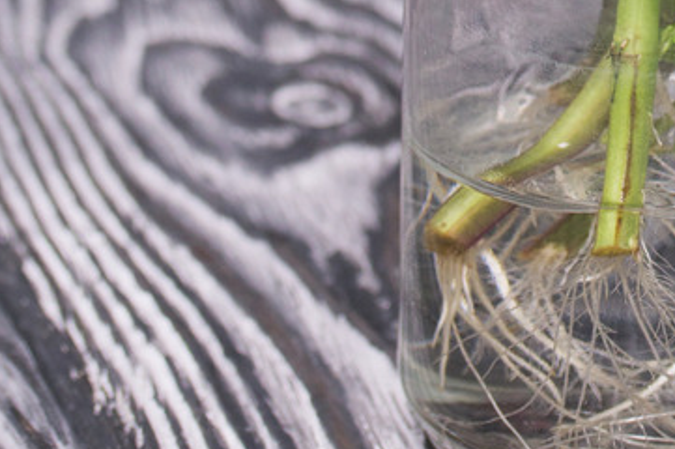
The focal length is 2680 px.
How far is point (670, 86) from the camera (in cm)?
34.4
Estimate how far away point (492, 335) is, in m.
0.36
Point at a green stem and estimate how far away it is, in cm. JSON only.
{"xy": [520, 167], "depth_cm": 34.9}
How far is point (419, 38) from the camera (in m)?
0.36
